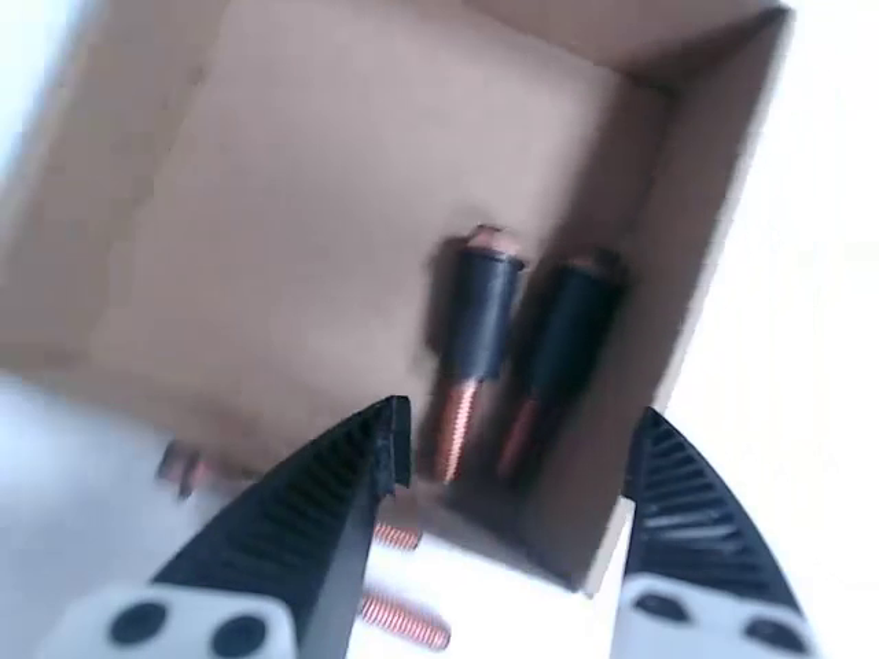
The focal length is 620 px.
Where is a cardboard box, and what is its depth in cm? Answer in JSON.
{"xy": [245, 179], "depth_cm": 18.8}
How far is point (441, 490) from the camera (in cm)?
18.8
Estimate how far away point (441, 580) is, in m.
0.190
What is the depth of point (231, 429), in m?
0.172
